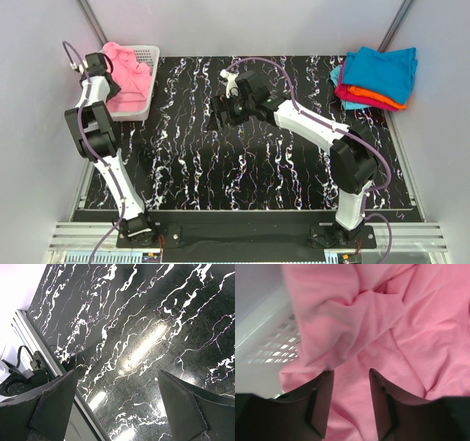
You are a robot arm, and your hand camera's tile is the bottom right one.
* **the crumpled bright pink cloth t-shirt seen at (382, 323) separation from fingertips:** 0.059 metres
